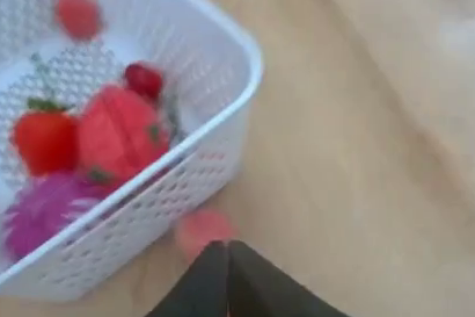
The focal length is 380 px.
[request] Is the end effector offset to the left relative to the red fruit seen at (143, 76)? Reply YES or NO.
[reply] NO
[request] How should the gripper move laterally to line up with the pink bumpy toy fruit seen at (60, 196): to the right or to the left?
[reply] Left
[request] Would a 0.038m advance along the gripper axis move the fingertips beyond the level of the pink bumpy toy fruit seen at (60, 196)? Reply YES or NO.
[reply] NO
[request] The red fruit seen at (143, 76) won't move. To reach it, does the pink bumpy toy fruit seen at (60, 196) go up or down in the image?
[reply] Up
[request] Would the gripper fingertips overshoot the red fruit seen at (143, 76) given a forward move of 0.06m? Reply YES or NO.
[reply] NO
